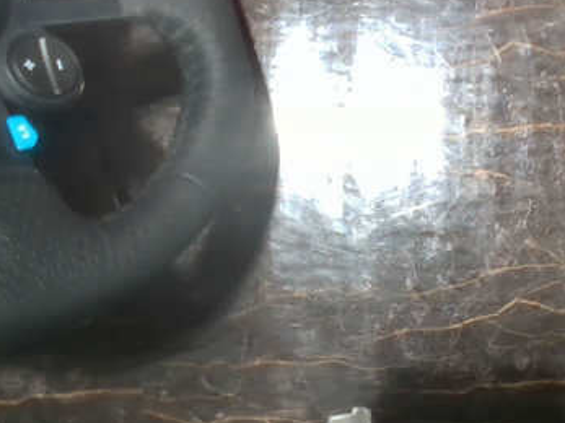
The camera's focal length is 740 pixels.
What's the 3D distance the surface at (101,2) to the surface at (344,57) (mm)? 151
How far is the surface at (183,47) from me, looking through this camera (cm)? 33.9
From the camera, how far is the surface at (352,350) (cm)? 42.3
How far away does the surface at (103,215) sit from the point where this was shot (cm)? 30.1
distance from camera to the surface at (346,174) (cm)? 42.7
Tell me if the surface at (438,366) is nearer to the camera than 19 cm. No.
